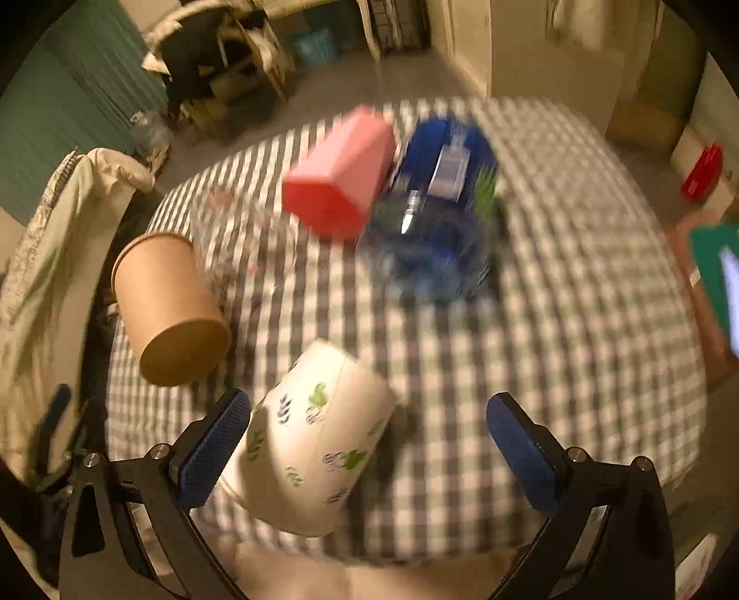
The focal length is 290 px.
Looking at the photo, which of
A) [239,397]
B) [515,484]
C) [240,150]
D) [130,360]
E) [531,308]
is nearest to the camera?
[239,397]

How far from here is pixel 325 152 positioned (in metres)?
0.168

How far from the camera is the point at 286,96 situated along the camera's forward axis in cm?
140.2

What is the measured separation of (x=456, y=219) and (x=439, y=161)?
3.7 cm

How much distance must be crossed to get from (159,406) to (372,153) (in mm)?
278

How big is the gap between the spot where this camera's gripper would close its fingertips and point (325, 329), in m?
0.067

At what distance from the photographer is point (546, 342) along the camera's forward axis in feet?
0.485

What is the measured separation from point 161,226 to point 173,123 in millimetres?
2515

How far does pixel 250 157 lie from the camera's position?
11.31 inches

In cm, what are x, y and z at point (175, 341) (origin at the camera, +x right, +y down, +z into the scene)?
(-12.3, 2.0, 15.0)

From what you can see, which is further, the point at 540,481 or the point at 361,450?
the point at 361,450

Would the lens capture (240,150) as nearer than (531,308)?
No

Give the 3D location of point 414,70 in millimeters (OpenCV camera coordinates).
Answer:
(272, -1427, 1235)

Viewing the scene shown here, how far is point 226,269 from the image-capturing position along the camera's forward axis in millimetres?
223

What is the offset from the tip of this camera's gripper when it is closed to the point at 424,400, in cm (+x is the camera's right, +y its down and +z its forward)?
(3.0, 1.5, 2.5)

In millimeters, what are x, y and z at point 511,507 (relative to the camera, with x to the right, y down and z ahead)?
(81, 112, 118)

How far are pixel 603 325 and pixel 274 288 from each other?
0.237m

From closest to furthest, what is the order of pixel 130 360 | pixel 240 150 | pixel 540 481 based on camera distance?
pixel 540 481 < pixel 130 360 < pixel 240 150

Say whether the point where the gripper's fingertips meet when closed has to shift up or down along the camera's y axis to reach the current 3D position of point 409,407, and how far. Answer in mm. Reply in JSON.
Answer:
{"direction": "down", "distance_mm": 19}

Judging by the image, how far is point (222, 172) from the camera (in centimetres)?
29.5

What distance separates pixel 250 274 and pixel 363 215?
0.108 meters

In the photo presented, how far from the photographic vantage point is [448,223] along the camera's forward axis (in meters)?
0.124

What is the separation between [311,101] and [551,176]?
161.4 centimetres

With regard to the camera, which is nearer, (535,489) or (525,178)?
(535,489)

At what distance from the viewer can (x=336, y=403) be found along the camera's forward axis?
4.51 inches

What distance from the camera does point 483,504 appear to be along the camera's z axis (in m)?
0.124

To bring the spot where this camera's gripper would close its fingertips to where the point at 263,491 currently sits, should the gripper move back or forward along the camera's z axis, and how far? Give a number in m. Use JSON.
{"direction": "back", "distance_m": 0.031}
